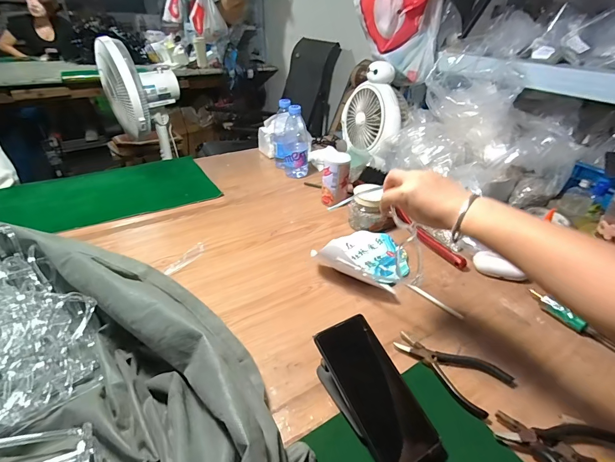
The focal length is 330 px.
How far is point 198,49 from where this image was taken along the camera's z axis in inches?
89.03

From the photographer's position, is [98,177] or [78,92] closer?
[98,177]

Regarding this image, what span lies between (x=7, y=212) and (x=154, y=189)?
11.84 inches

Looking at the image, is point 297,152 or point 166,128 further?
point 166,128

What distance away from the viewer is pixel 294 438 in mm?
378

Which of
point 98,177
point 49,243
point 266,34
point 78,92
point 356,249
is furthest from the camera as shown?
point 266,34

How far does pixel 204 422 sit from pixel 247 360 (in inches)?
4.31

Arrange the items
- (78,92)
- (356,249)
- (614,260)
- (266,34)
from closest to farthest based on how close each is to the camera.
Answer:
(614,260)
(356,249)
(78,92)
(266,34)

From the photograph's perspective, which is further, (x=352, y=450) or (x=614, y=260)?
(x=352, y=450)

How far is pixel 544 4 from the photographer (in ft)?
3.33

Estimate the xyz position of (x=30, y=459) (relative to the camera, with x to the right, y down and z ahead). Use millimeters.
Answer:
(-288, 237, 344)

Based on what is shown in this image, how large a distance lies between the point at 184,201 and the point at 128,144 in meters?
1.15

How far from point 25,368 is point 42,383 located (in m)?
0.03

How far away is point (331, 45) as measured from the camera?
6.005 feet

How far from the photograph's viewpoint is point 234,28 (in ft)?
8.12

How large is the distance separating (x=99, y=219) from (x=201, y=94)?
6.271 ft

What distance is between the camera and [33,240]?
46.8 centimetres

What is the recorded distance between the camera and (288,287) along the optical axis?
0.58 metres

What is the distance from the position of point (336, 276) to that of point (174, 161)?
67.0cm

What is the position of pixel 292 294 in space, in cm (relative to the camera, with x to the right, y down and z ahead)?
(-2.6, 10.9, 57.1)

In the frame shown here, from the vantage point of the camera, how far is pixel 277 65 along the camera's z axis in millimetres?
2561

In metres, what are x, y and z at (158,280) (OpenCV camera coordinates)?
(-0.245, 0.082, 0.544)

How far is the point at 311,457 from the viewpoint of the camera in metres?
0.35
